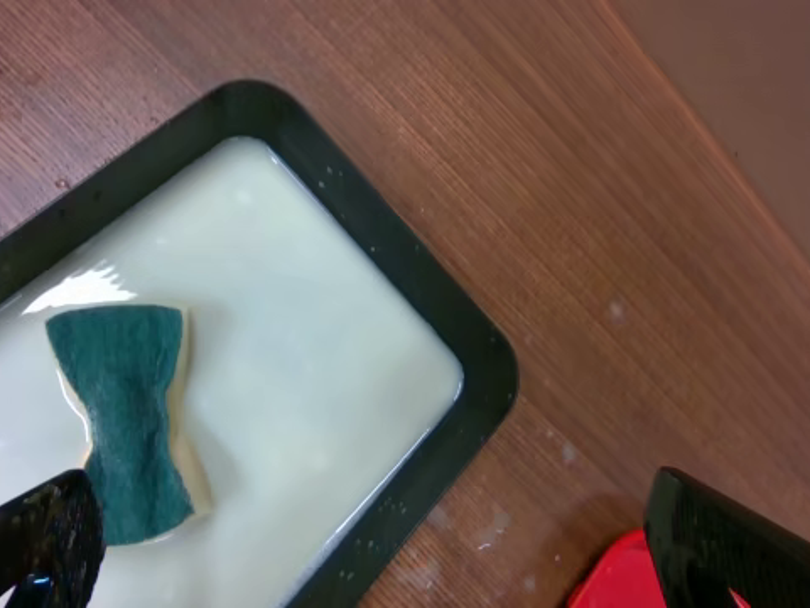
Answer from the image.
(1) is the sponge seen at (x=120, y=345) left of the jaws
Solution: Yes.
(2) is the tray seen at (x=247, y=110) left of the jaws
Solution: Yes.
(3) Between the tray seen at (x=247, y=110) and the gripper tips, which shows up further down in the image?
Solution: The gripper tips.
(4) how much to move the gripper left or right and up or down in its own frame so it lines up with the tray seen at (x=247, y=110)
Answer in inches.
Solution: Left: 2.2in, up: 1.7in.
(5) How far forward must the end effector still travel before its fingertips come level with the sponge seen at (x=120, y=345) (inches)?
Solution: Roughly 4.1in.
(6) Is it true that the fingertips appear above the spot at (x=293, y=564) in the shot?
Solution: Yes.
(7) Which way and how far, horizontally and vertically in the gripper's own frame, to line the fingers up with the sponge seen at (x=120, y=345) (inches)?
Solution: Left: 3.7in, down: 1.2in.
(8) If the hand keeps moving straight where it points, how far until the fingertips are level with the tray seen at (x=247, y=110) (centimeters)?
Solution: 18.8cm.
